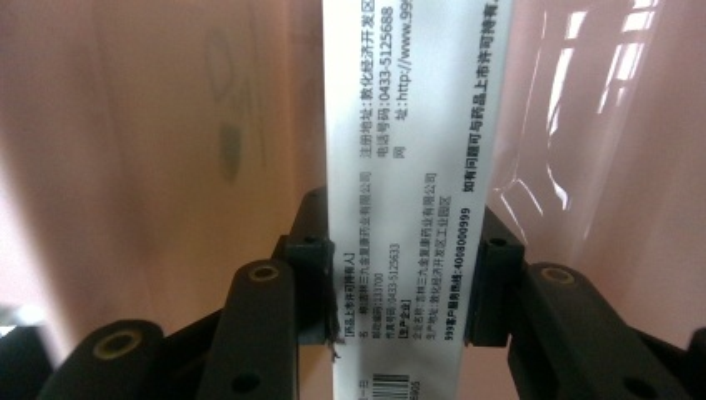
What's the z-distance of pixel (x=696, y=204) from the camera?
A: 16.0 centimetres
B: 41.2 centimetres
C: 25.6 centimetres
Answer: A
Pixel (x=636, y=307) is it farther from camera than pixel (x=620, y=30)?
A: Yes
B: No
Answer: A
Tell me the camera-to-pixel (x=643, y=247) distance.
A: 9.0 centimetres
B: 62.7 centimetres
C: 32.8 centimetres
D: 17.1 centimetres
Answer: D
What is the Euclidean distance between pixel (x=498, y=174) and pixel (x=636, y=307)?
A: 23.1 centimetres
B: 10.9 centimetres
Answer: B
